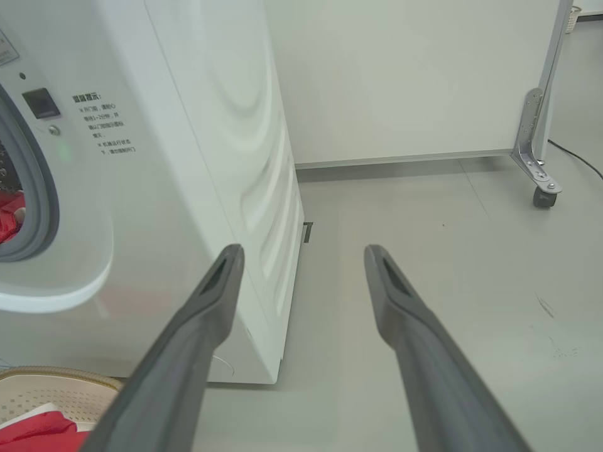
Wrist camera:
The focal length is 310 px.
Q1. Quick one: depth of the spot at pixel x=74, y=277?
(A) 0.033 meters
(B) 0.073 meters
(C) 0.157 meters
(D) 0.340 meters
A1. D

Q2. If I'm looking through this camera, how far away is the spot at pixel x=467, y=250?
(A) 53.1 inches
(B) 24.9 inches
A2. B

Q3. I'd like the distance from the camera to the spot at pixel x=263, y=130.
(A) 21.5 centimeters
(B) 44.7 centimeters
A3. B

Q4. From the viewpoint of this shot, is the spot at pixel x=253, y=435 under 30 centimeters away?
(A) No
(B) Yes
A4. A

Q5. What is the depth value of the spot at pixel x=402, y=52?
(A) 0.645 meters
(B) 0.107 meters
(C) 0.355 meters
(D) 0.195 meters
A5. A

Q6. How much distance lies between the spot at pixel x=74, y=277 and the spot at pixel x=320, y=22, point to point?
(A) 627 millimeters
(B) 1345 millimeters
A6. A

